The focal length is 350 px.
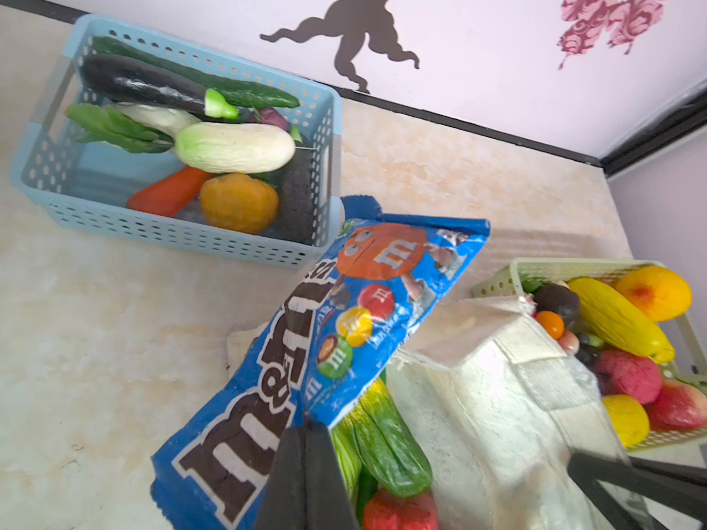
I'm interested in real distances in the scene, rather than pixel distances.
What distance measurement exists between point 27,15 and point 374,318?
57.9cm

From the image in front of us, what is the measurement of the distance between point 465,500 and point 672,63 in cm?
71.4

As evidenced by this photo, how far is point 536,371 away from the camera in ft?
0.788

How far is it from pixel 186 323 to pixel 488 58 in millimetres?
576

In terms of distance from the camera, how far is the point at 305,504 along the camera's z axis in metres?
0.071

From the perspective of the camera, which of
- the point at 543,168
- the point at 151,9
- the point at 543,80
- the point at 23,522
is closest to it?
the point at 23,522

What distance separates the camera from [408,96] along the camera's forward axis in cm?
61.8

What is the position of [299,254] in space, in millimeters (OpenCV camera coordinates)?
(-60, -11, 373)

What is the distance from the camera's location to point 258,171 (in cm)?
37.8

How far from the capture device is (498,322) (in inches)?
8.40

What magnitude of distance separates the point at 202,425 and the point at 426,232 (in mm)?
96

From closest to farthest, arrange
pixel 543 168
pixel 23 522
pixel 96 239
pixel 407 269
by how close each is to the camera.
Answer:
pixel 407 269 → pixel 23 522 → pixel 96 239 → pixel 543 168

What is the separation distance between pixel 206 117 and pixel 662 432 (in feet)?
2.161

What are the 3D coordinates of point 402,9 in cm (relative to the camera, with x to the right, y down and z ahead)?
(6.5, -33.5, 49.1)

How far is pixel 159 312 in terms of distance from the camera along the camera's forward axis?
13.43 inches

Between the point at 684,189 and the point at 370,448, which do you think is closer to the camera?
the point at 370,448

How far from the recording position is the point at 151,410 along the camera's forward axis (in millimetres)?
314

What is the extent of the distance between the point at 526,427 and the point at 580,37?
1.859 feet

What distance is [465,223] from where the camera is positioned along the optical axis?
122 millimetres

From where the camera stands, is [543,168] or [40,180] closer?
[40,180]

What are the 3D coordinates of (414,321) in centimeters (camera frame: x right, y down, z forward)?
(1.7, 1.5, 10.6)

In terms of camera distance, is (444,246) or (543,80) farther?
(543,80)

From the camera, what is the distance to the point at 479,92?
24.97 inches
